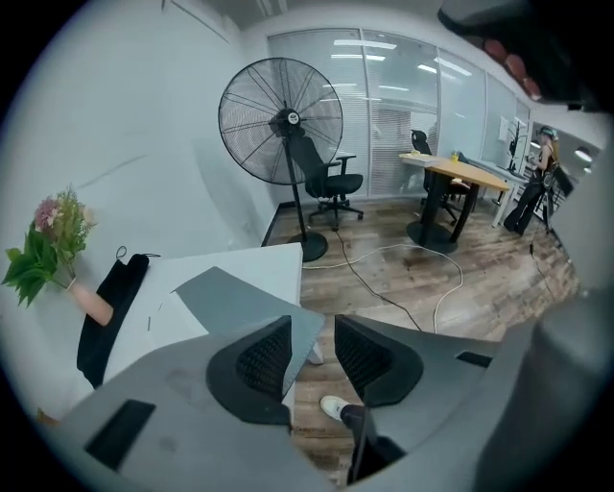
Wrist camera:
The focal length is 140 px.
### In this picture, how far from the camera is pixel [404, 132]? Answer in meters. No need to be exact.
1.4

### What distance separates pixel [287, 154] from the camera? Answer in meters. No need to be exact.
0.8

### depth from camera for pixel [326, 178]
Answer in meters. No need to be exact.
1.3

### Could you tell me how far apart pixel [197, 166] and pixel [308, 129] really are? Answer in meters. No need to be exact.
0.7

